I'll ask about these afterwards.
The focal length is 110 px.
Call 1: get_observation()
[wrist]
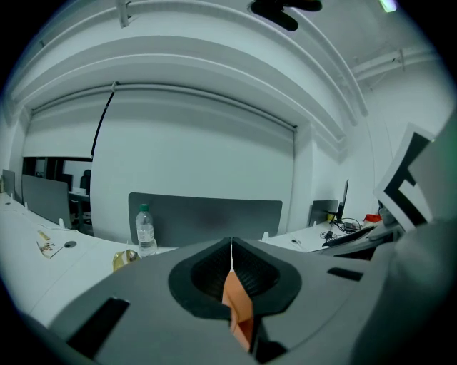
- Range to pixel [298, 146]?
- It's 1.044 m away.
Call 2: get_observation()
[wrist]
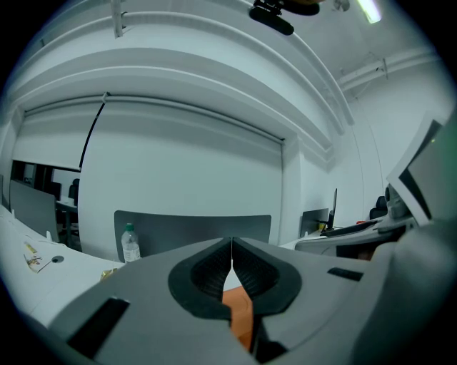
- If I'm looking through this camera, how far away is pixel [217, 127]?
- I'd estimate 0.856 m.
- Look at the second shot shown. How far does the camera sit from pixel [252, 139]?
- Roughly 1.002 m from the viewpoint.
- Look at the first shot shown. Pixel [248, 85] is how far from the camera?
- About 0.650 m.
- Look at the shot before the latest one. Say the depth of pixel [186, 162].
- The camera is 0.707 m from pixel [186, 162].
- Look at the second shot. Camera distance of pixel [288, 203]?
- 1.034 m.
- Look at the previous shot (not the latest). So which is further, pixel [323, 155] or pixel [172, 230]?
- Pixel [323, 155].
